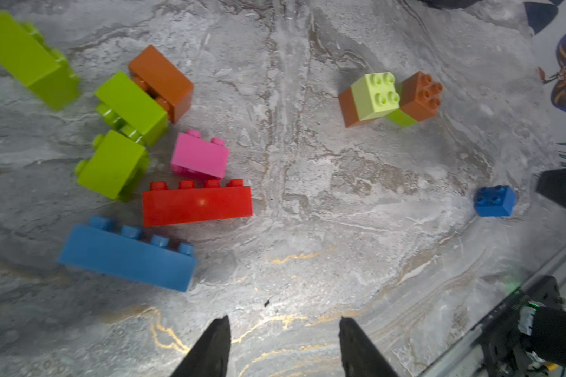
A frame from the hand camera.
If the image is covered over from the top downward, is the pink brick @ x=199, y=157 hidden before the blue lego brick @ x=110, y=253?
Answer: yes
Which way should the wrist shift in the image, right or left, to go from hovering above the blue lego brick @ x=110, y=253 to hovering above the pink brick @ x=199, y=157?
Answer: right
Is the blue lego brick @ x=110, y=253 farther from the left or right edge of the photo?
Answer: right
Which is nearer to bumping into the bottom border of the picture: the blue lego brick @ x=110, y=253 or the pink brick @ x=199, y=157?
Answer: the blue lego brick
